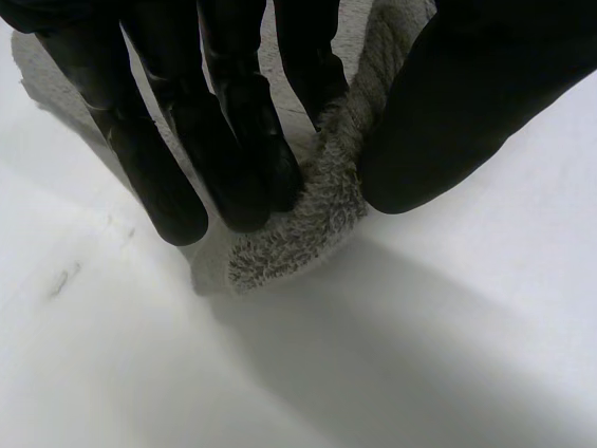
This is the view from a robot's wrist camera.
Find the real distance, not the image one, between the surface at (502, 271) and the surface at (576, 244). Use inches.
1.1 inches
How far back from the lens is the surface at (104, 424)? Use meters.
0.183 meters
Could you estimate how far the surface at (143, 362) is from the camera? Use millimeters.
191 millimeters
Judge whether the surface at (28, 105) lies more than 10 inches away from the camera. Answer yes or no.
yes
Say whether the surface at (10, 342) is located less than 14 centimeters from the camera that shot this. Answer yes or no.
no
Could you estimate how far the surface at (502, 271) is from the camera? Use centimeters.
15.7 centimeters
